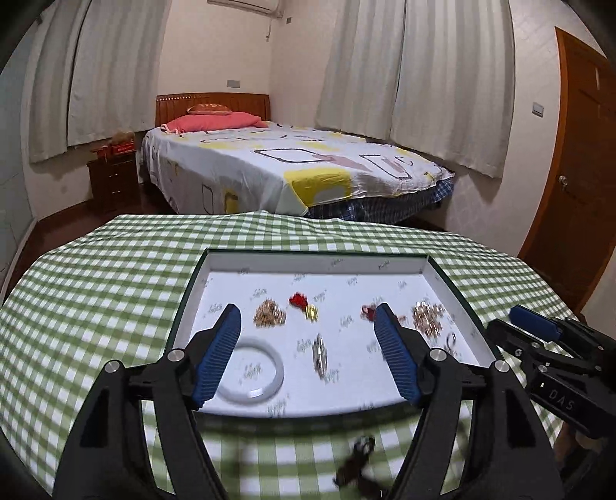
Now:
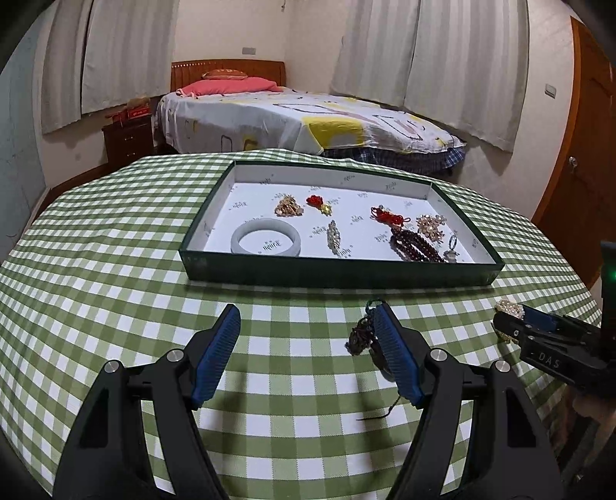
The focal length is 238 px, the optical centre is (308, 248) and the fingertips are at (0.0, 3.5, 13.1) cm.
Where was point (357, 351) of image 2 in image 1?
[344, 483]
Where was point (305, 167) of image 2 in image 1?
[287, 254]
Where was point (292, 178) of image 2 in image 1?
[272, 266]
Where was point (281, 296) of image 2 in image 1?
[266, 434]
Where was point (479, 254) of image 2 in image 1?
[478, 345]
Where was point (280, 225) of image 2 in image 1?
[261, 344]
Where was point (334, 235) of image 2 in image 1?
[321, 356]
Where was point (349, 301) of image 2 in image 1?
[336, 437]
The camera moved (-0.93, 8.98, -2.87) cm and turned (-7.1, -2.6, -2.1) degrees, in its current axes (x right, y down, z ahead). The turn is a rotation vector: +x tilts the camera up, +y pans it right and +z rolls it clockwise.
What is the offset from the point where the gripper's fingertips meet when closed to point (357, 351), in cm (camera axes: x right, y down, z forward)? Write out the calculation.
Same point in image 1: (344, 483)
Lens distortion: too large to triangulate
Estimated depth ≈ 15.7 cm
Right of the camera ≈ 3.5 cm
Down from the camera ≈ 7.4 cm
Offset = (right, down, depth) − fingertips = (3.5, 7.4, 15.7) − (0.0, 3.5, 13.1) = (3.5, 3.9, 2.6) cm
Between the fingers? no
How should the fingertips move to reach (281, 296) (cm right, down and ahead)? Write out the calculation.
Same point in image 1: (266, 434)
Lens distortion: too large to triangulate
Estimated depth ≈ 19.1 cm
Right of the camera ≈ -2.2 cm
Down from the camera ≈ 4.0 cm
Offset = (right, down, depth) − fingertips = (-2.2, 4.0, 19.1) − (0.0, 3.5, 13.1) = (-2.2, 0.5, 6.0) cm
Between the fingers? no
